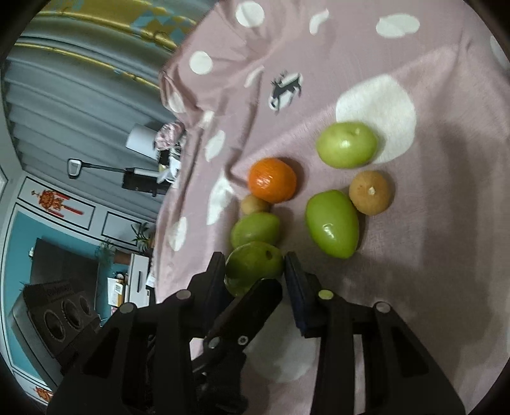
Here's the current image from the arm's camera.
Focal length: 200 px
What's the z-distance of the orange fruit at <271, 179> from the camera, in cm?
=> The camera is separated from the orange fruit at <271, 179> by 16.0cm.
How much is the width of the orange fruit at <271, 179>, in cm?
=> Width-wise, the orange fruit at <271, 179> comes in at 4.4cm.
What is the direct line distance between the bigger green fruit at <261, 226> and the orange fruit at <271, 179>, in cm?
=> The vector from the bigger green fruit at <261, 226> to the orange fruit at <271, 179> has a length of 4.0cm.
